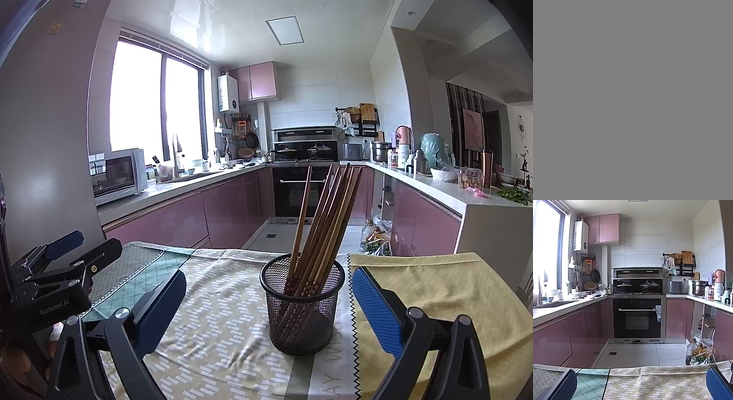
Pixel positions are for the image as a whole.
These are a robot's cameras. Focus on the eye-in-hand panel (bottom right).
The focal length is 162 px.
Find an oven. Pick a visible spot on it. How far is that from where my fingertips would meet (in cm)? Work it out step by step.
Where the fingertips would meet: at (640, 365), depth ≈ 13.1 cm
Oven: at (637, 319), depth ≈ 253.6 cm
Ahead = object depth − fingertip depth = 253.6 − 13.1 = 240.5 cm
Right of the fingertips ≈ -5.6 cm
Down from the fingertips ≈ -9.7 cm
Straight-line distance = √(ahead² + right² + down²) = √(240.5² + (-5.6)² + (-9.7)²) = 240.8 cm
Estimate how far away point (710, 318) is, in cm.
170.0
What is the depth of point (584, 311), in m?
1.518
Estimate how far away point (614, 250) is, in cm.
279.3
